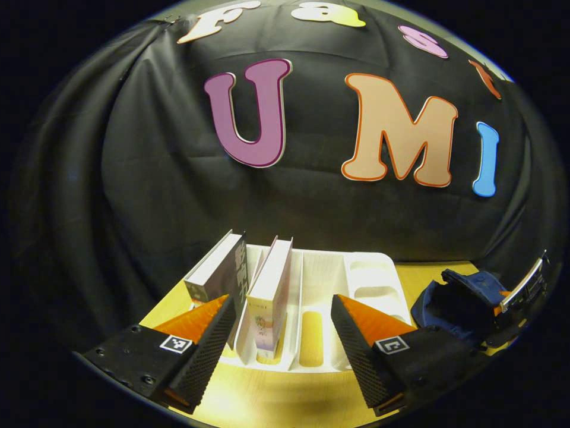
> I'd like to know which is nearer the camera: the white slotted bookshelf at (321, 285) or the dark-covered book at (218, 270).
The dark-covered book.
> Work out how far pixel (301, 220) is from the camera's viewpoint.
It's about 50 cm away.
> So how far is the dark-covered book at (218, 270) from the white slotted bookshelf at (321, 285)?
Estimated: 25 cm.
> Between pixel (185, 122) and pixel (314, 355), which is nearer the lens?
It's pixel (314, 355).
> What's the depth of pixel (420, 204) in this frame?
Roughly 44 cm from the viewpoint.
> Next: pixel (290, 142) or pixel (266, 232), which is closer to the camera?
Pixel (290, 142).
